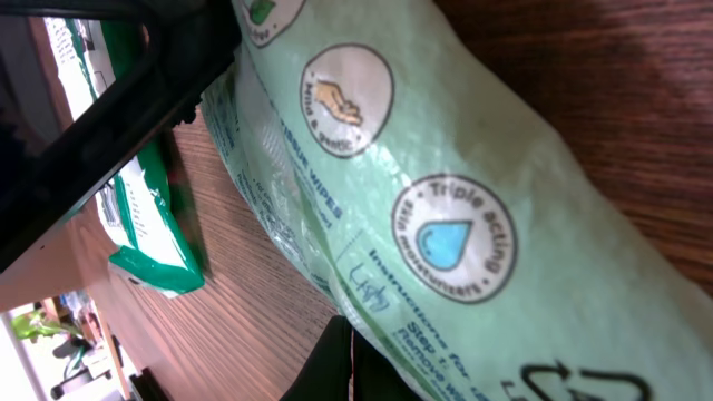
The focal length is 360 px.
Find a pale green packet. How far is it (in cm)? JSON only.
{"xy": [504, 285], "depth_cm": 5.1}
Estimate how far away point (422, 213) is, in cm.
5.5
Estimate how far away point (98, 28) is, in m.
0.15
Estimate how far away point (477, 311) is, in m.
0.05
